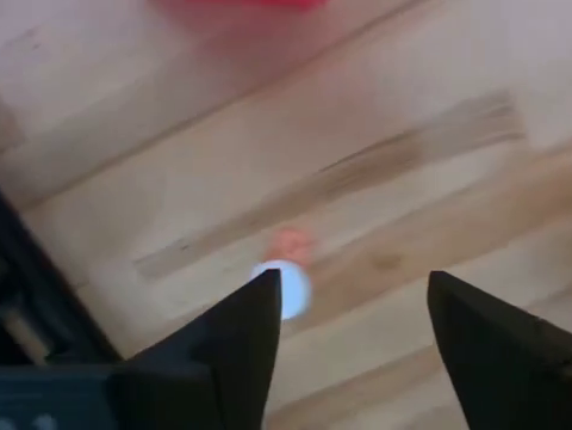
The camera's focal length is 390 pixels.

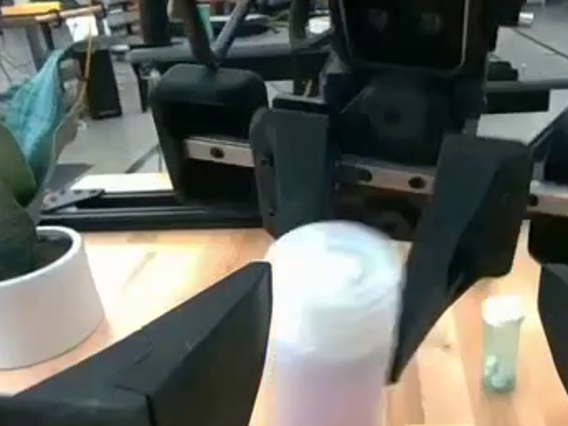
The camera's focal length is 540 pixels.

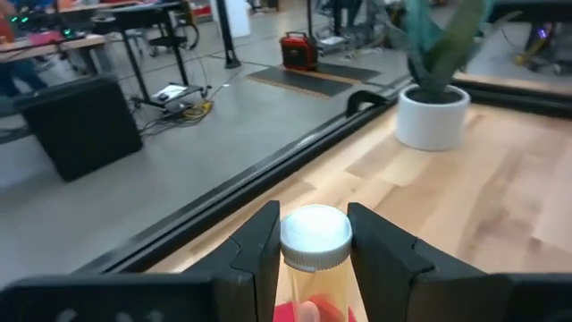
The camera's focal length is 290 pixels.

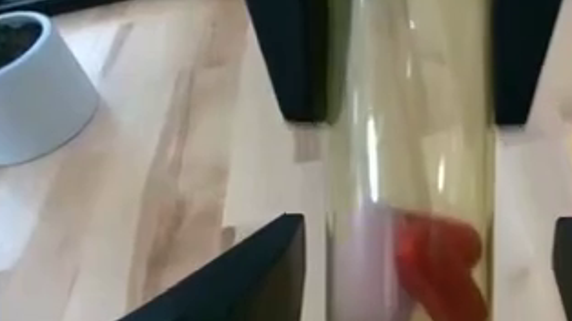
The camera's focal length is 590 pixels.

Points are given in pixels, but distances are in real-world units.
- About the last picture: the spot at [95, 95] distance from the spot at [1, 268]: 6 inches
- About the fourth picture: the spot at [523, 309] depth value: 11 inches
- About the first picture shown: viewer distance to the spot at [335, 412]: 10 inches
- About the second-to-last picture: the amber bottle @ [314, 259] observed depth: 3 inches
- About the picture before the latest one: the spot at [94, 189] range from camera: 76 inches
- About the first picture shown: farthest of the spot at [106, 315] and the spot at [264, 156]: the spot at [106, 315]
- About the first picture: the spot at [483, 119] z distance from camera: 8 inches
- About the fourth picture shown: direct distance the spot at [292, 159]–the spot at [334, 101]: 12 inches
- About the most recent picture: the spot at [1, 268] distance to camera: 16 inches
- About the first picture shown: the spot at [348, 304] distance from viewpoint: 9 inches
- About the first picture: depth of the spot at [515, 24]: 7 inches
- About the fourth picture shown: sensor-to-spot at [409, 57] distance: 3 inches
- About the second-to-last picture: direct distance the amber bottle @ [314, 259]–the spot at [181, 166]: 83 inches
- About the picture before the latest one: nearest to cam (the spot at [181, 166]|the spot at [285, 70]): the spot at [181, 166]
